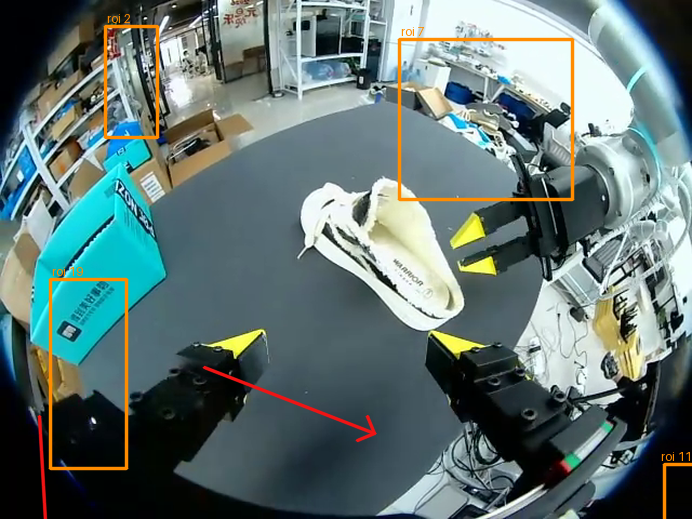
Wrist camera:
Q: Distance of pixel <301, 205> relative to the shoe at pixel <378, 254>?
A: 20.9 centimeters
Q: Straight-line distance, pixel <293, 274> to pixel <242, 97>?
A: 370.0 centimeters
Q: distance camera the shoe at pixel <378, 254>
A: 22.0 centimeters
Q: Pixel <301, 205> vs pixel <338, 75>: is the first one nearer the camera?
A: yep
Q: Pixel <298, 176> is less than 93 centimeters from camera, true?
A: yep
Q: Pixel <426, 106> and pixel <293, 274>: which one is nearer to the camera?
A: pixel <293, 274>
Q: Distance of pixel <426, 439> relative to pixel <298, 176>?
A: 47.8 centimeters
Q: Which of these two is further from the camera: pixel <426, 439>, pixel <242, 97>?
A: pixel <242, 97>
